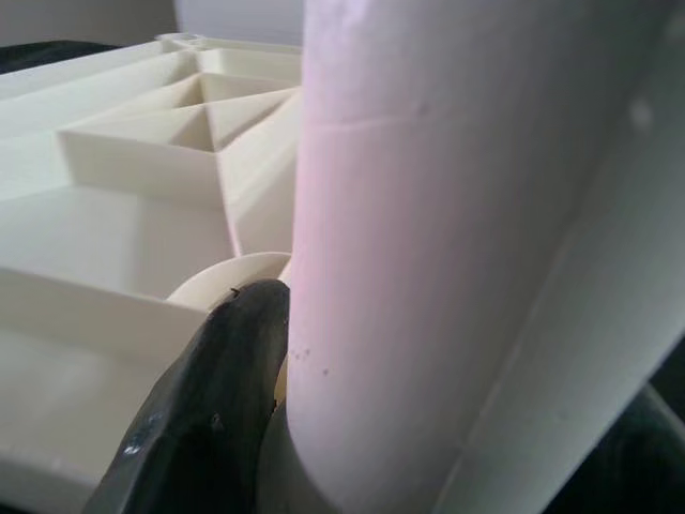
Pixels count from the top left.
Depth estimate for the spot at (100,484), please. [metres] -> 0.056
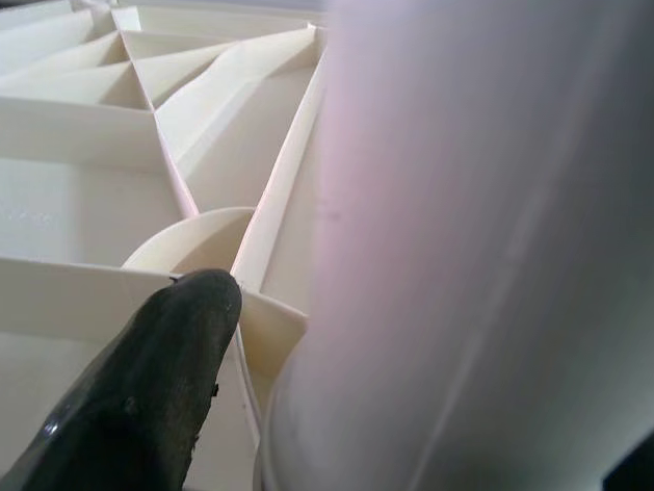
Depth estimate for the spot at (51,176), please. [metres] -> 0.210
